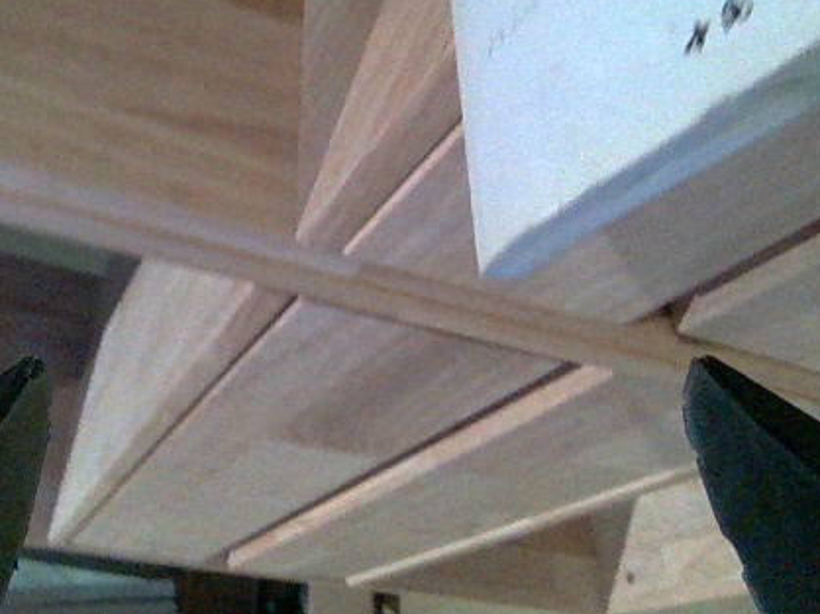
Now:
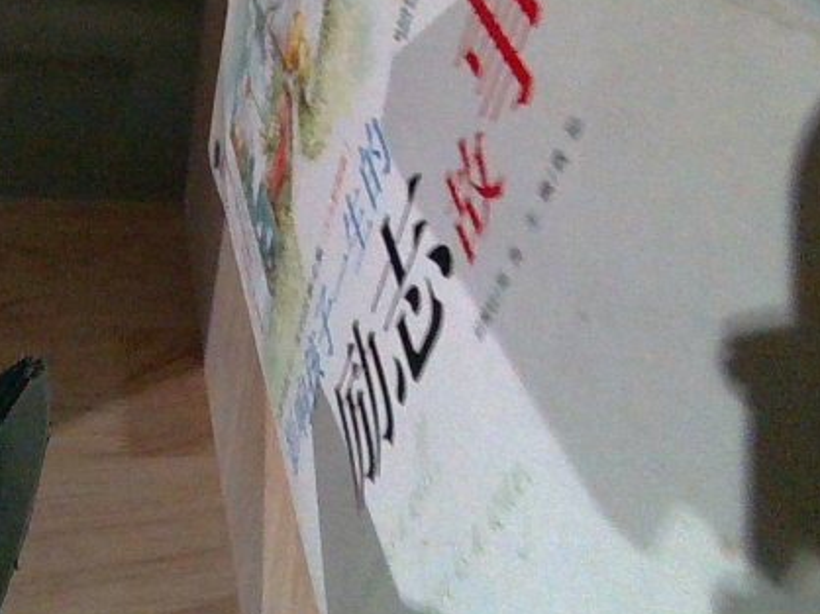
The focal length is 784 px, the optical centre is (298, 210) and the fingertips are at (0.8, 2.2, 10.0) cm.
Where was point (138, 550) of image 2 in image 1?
[223, 69]
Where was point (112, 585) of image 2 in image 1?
[197, 85]
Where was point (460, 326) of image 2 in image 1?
out of view
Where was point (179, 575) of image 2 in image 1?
[253, 100]
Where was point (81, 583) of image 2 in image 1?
[172, 74]
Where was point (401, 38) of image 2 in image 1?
out of view
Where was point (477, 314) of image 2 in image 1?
out of view
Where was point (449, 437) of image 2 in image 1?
out of view
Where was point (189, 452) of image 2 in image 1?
[279, 18]
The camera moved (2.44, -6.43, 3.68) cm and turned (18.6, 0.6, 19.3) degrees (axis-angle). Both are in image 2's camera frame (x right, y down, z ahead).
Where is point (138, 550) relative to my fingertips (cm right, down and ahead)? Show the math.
Match in image 1: (223, 69)
Lens distortion: small
Without the rotation = (223, 69) rotated by (-18.6, -0.6, -19.3) degrees = (215, 355)
Shift in y = 355 - 550 = -195 px
Pixels from centre = 355 - 210 = 145 px
Depth = (focal length · move down - pixels from centre · move ahead) / shift = (784 · (-6.43) - 145 · 3.68) / (-195) = (-5041.12 - 533.6) / (-195) = -5574.72 / (-195) = 28.6 cm
Right of the camera = (x - centre x) · depth / focal length = (138 - 298) · 28.6 / 784 = -5.8 cm
Down from the camera = (y - centre y) · depth / focal length = (550 - 210) · 28.6 / 784 = 12.4 cm
From the fingertips = (right, down, depth) - fingertips = (-5.8, 12.4, 28.6) - (0.8, 2.2, 10.0) = (-6.6, 10.2, 18.6) cm
Would closing now pinch that exact spot? no
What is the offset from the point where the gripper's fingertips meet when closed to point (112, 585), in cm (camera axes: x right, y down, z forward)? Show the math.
Match in image 1: (197, 85)
Lens distortion: small
Without the rotation = (197, 85) rotated by (-18.6, -0.6, -19.3) degrees = (195, 379)
Shift in y = 379 - 585 = -206 px
Pixels from centre = 379 - 210 = 169 px
Depth = (focal length · move down - pixels from centre · move ahead) / shift = (784 · (-6.43) - 169 · 3.68) / (-206) = (-5041.12 - 621.92) / (-206) = -5663.04 / (-206) = 27.5 cm
Right of the camera ≈ -6.6 cm
Down from the camera ≈ 13.3 cm
From the fingertips = (right, down, depth) - fingertips = (-6.6, 13.3, 27.5) - (0.8, 2.2, 10.0) = (-7.4, 11.1, 17.5) cm
Would closing now pinch that exact spot? no
